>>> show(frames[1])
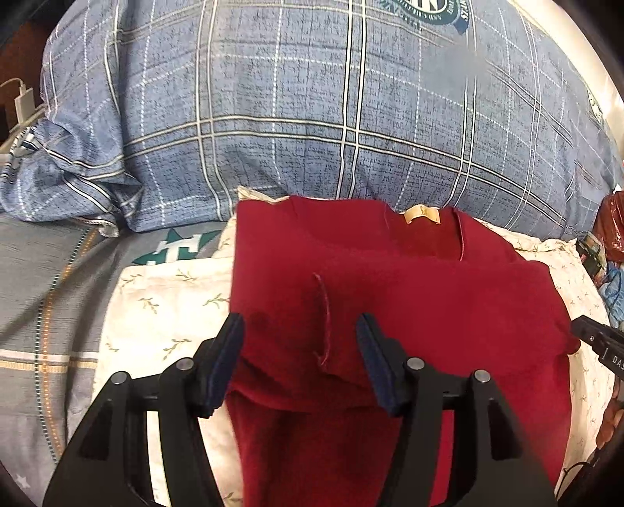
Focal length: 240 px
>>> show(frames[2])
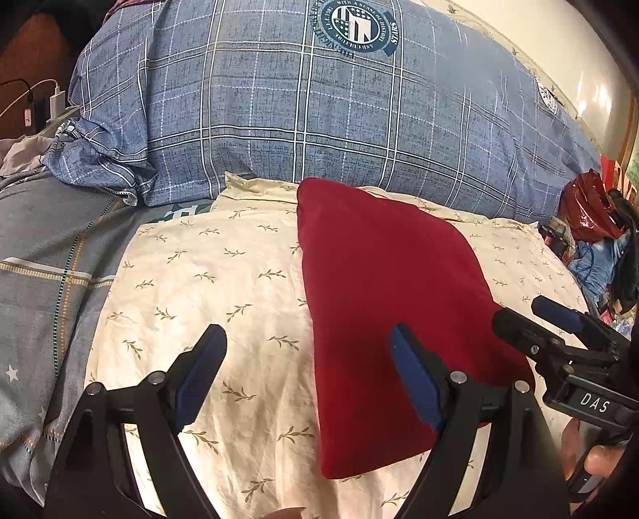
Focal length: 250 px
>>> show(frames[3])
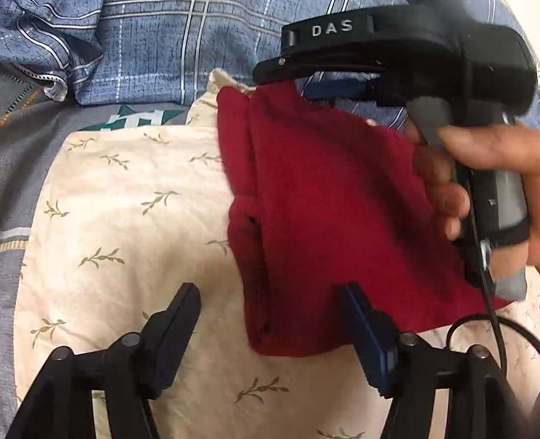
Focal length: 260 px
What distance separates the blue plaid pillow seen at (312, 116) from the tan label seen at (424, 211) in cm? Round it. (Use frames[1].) ~16 cm.
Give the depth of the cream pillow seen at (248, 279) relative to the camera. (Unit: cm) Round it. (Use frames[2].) ~24 cm.
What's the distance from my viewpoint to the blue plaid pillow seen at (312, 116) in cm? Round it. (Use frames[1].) ~20 cm.
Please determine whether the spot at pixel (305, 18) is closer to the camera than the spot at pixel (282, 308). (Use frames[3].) No.
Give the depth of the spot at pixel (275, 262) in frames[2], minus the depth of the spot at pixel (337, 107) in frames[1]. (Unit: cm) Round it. 6 cm.
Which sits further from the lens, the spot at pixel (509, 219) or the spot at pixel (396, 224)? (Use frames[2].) The spot at pixel (509, 219).
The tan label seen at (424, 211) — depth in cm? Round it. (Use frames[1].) ~24 cm.
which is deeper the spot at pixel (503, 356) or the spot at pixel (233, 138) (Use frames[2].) The spot at pixel (233, 138).
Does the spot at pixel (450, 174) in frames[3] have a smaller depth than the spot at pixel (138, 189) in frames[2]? Yes.
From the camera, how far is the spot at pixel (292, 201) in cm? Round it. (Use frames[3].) ~15 cm.
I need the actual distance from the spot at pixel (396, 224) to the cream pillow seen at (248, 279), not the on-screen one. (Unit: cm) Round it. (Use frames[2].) ~15 cm.
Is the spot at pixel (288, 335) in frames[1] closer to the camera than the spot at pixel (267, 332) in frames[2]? Yes.
